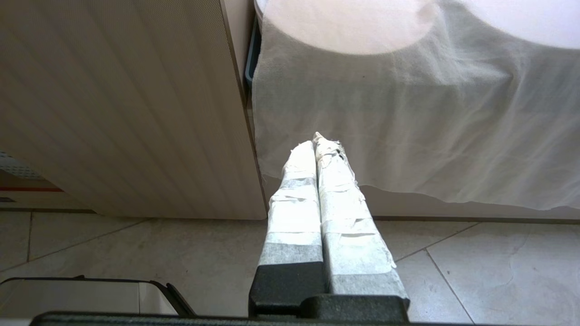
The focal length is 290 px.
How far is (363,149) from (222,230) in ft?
1.454

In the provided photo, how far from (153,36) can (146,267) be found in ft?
1.935

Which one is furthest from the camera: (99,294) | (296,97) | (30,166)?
(30,166)

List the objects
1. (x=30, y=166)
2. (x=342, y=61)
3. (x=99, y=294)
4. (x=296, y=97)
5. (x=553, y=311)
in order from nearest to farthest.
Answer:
(x=342, y=61), (x=296, y=97), (x=99, y=294), (x=30, y=166), (x=553, y=311)

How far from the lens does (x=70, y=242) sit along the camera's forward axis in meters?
0.720

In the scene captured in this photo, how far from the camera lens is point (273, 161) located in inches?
18.61

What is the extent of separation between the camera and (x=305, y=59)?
0.333 meters

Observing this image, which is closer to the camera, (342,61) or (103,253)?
(342,61)

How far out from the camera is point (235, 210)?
0.644m

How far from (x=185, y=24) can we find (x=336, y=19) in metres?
0.186

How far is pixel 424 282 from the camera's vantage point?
649 mm

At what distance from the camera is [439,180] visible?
0.503m

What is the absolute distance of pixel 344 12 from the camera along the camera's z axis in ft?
1.190

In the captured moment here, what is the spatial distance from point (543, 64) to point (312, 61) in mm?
276

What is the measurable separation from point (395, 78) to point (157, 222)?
0.669 metres

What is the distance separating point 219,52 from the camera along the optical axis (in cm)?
29.3

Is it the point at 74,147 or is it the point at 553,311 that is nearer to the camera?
the point at 74,147

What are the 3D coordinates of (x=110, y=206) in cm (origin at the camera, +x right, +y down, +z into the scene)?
(-41.1, 9.3, 65.5)

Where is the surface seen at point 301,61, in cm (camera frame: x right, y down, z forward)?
(1.2, -12.1, 33.5)

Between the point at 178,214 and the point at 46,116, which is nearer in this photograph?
the point at 46,116

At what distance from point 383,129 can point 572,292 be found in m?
0.640

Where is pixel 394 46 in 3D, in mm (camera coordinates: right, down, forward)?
(121, -138, 333)

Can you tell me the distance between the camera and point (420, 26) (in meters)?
0.354
